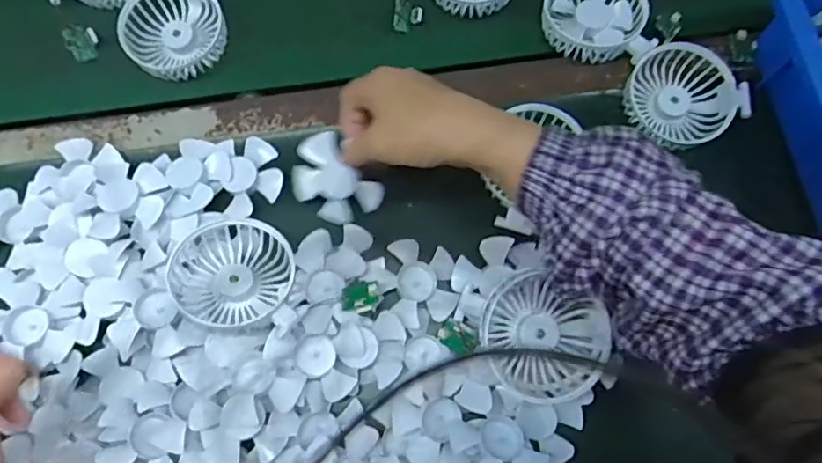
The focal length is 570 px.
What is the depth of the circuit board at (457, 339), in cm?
42.7
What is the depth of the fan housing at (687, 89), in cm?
48.9
